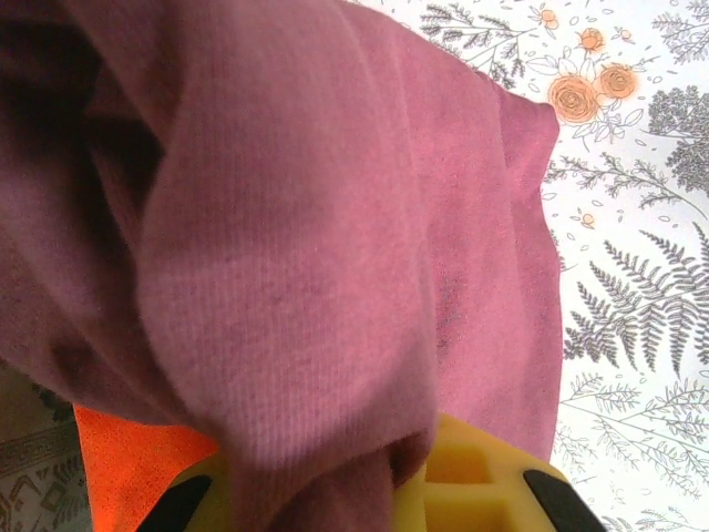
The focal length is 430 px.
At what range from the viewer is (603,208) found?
30.6cm

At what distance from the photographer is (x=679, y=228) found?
0.31 m

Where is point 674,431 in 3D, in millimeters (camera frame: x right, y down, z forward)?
(207, 108, 280)

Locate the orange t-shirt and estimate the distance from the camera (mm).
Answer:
(122, 467), 178 mm

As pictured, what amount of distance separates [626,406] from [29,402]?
343 mm

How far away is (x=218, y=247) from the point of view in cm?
5.1

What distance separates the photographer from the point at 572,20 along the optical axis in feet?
1.10

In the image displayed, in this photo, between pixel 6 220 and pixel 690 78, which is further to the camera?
pixel 690 78

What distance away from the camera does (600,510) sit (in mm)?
267

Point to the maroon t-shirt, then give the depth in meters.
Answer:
(332, 223), 0.056 meters

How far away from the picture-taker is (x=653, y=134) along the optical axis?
1.054ft

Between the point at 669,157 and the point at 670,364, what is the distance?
15.2cm

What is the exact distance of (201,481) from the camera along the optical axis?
63 mm

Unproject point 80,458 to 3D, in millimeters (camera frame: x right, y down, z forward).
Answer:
(-146, 100, 223)

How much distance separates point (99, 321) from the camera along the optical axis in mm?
76

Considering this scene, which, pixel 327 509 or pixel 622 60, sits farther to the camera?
pixel 622 60

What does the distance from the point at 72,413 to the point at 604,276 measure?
1.101 ft

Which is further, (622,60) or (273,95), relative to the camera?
(622,60)

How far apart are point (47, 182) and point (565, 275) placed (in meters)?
0.29
